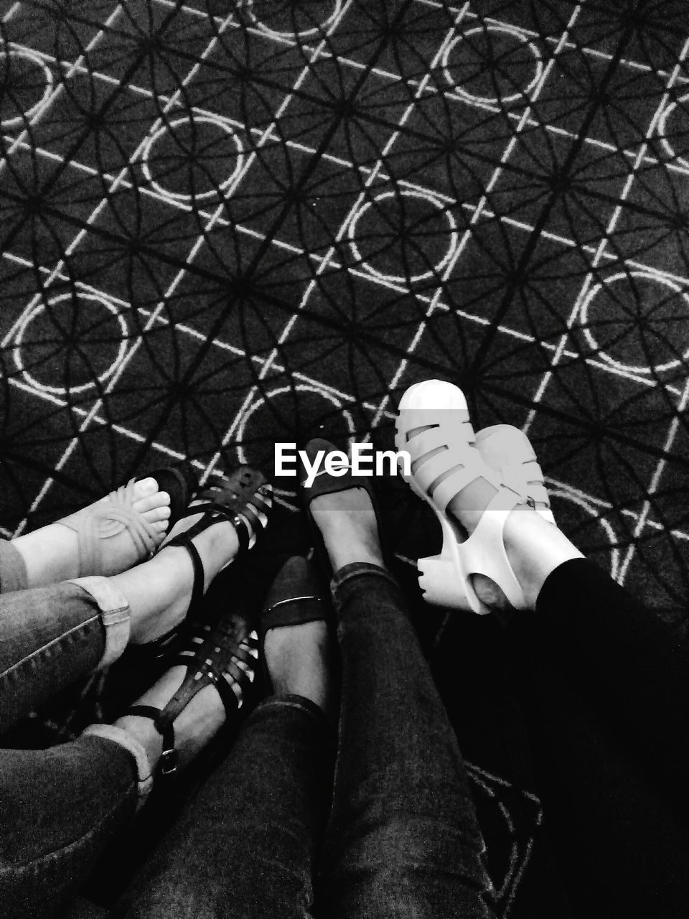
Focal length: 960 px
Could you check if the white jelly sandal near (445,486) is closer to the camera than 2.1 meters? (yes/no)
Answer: Yes
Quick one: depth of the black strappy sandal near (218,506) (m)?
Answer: I'd estimate 0.977 meters.
